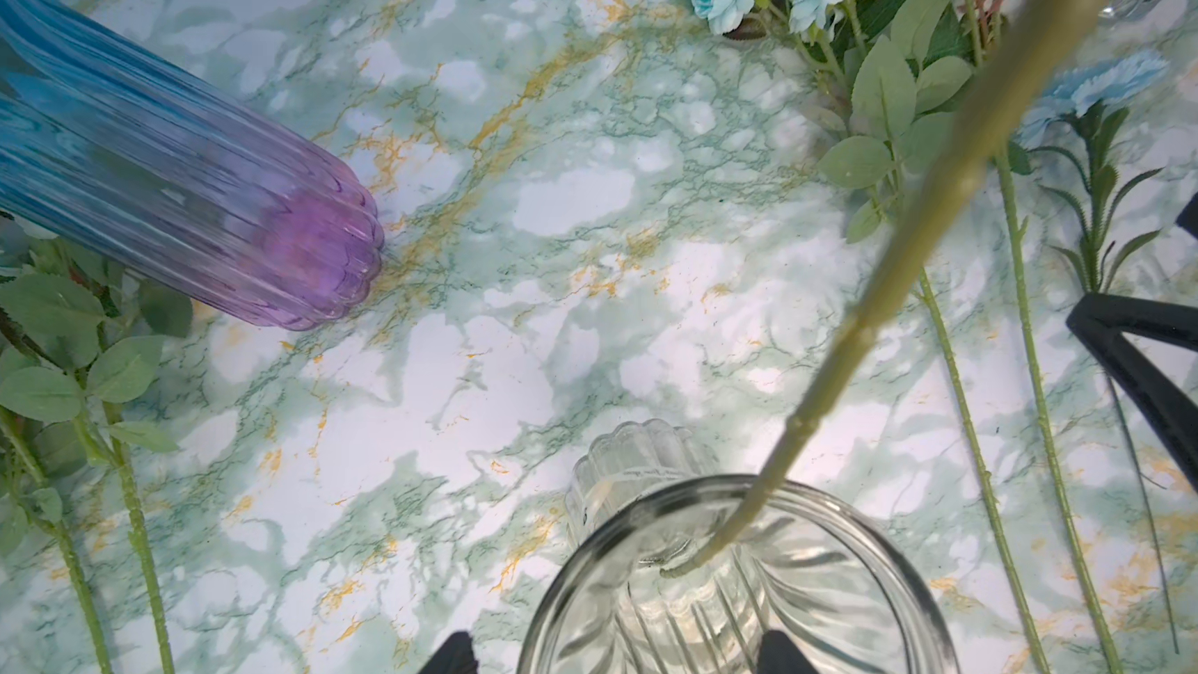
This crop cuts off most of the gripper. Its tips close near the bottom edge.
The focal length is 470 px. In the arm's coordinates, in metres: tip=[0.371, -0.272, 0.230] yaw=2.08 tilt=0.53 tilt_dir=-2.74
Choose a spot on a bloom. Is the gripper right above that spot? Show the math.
Bloom: at (1107, 82)
Going straight down, the gripper lands at: (588, 494)
Offset right in the image ≈ 0.315 m
Offset up in the image ≈ 0.234 m
Image right, in the arm's axes = (cos(yaw), sin(yaw)) = (cos(2.08), sin(2.08)) = (-0.487, 0.873)
Image up, in the arm's axes = (-sin(yaw), cos(yaw)) = (-0.873, -0.487)
Move = offset right · image right + offset up · image up = 0.315 · (-0.487, 0.873) + 0.234 · (-0.873, -0.487) = (-0.358, 0.161) m
Target = tip + move = (0.371, -0.272) + (-0.358, 0.161) = (0.013, -0.111) m
Distance to move = √((-0.358)² + 0.161²) = 0.393 m
Lined up (within 0.02 m)? 0.393 ≥ 0.02, so no
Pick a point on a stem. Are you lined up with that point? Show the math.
Stem: at (1038, 389)
Going straight down, the gripper lands at: (588, 494)
Offset right in the image ≈ 0.309 m
Offset up in the image ≈ 0.061 m
Image right, in the arm's axes = (cos(yaw), sin(yaw)) = (cos(2.08), sin(2.08)) = (-0.487, 0.873)
Image up, in the arm's axes = (-sin(yaw), cos(yaw)) = (-0.873, -0.487)
Move = offset right · image right + offset up · image up = 0.309 · (-0.487, 0.873) + 0.061 · (-0.873, -0.487) = (-0.204, 0.240) m
Target = tip + move = (0.371, -0.272) + (-0.204, 0.240) = (0.167, -0.032) m
Distance to move = √((-0.204)² + 0.240²) = 0.315 m
Lined up (within 0.02 m)? 0.315 ≥ 0.02, so no
